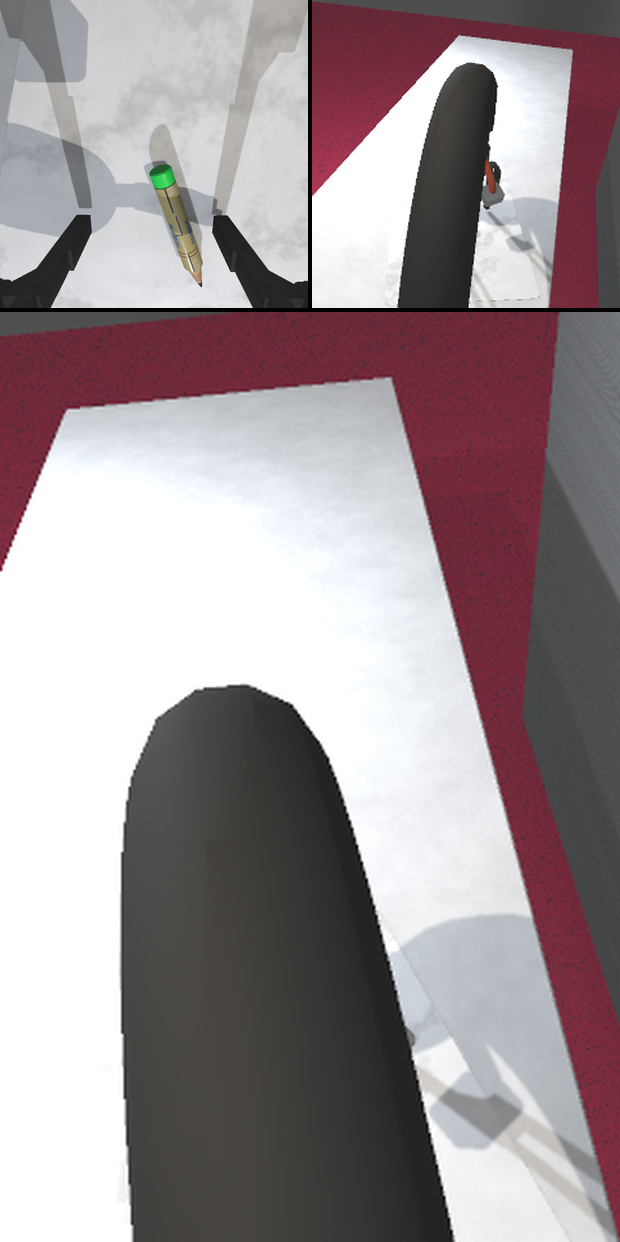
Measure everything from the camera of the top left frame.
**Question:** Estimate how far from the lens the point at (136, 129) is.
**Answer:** About 0.125m.

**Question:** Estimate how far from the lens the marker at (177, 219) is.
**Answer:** About 0.128m.

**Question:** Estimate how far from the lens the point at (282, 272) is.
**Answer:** About 0.161m.

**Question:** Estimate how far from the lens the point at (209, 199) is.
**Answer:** About 0.141m.

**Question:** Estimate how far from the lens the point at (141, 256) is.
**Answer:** About 0.158m.

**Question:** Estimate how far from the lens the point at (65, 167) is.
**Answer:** About 0.134m.

